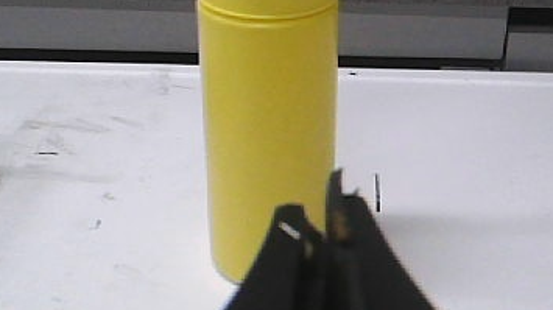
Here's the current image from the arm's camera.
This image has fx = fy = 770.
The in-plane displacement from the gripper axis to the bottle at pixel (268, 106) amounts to 22 mm left and 67 mm down.
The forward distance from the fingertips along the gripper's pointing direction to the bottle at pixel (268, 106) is 201 mm.
